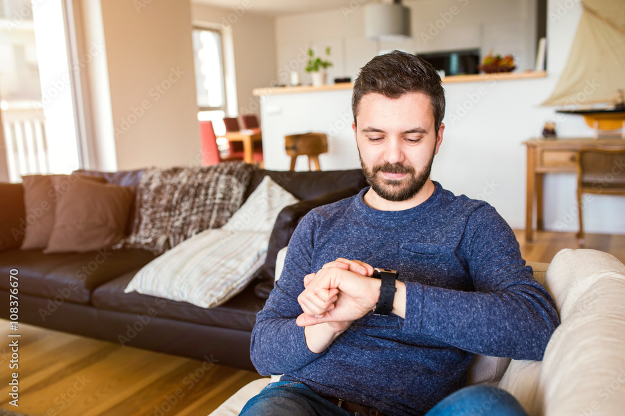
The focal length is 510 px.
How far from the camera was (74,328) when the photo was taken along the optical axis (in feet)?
7.77

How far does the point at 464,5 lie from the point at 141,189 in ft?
21.2

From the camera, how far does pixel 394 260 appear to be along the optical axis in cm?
109

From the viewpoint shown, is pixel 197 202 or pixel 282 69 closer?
pixel 197 202

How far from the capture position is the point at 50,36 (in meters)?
4.16

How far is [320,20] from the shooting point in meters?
8.76

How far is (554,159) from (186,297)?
2937 millimetres

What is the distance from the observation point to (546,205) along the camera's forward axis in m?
4.24

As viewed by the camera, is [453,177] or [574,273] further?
[453,177]

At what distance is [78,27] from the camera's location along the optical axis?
4238 millimetres

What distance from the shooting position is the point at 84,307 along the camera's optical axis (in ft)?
7.56

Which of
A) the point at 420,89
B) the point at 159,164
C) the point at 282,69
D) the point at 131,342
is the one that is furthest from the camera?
the point at 282,69

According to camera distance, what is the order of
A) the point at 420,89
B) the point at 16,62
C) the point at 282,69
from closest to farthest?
1. the point at 420,89
2. the point at 16,62
3. the point at 282,69

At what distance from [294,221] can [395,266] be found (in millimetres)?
779

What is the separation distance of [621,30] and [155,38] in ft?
12.5

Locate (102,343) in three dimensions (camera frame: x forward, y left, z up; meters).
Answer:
(2.55, 1.05, -0.68)

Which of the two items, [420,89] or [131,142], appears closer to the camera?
[420,89]

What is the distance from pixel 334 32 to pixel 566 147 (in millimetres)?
5813

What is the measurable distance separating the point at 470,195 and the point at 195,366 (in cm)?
304

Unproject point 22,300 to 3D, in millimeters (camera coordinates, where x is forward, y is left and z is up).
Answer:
(2484, 1407, -451)

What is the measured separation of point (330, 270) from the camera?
2.96 feet

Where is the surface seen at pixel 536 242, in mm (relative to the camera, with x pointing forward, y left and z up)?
(3881, -1700, -263)

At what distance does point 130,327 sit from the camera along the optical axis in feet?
7.20
